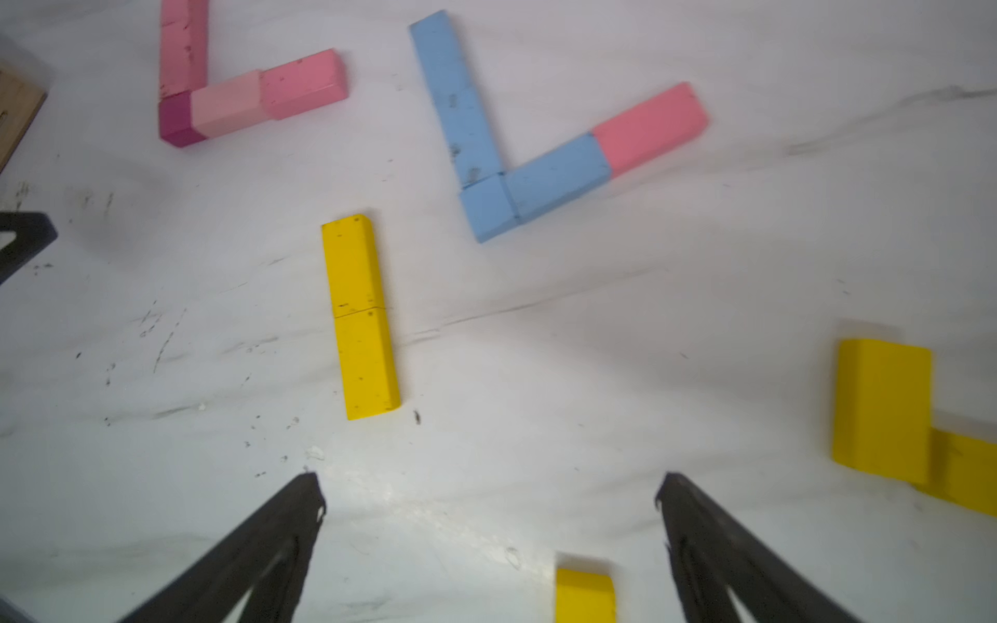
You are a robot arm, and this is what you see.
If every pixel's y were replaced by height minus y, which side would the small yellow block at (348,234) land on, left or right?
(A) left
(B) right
A
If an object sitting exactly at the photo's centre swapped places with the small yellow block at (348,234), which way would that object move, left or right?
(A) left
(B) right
A
